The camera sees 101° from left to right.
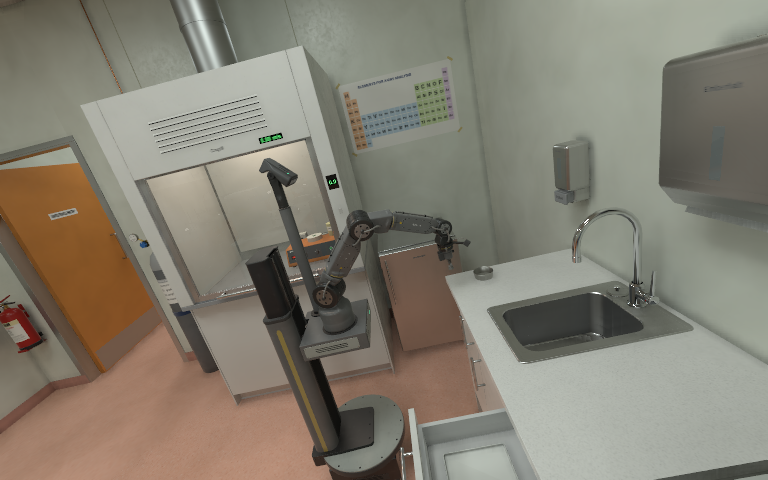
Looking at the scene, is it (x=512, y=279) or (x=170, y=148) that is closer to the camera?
(x=512, y=279)

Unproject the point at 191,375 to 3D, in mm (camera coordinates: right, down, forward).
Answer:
(-1725, 1214, 2860)

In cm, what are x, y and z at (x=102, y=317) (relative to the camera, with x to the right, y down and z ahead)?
(-296.0, 81.5, 335.7)

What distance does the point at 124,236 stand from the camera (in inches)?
105.92

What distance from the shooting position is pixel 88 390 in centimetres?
302.7

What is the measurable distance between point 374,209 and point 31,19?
270.9cm

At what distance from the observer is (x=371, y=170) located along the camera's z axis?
255.8cm

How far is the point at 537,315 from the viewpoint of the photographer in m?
1.215

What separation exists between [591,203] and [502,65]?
102.4 cm

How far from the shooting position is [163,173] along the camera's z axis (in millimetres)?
1761

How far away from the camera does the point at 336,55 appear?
7.543 ft

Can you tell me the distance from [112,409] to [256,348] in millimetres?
1611

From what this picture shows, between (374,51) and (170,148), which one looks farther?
(374,51)

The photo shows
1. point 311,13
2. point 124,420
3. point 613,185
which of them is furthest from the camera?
point 124,420

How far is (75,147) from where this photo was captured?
2460 mm

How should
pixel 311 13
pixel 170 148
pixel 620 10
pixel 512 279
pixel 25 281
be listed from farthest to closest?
pixel 25 281 → pixel 311 13 → pixel 170 148 → pixel 512 279 → pixel 620 10

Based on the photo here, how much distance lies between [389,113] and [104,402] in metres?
3.454

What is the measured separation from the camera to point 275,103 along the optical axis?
165.8 centimetres

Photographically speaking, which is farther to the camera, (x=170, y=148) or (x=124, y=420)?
(x=124, y=420)

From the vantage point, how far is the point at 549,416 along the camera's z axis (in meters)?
0.773

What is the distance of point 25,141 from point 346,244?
2973 millimetres

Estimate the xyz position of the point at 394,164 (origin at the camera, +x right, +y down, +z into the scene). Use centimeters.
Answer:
(8.4, -60.2, 254.6)

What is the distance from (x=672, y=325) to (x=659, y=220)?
316mm
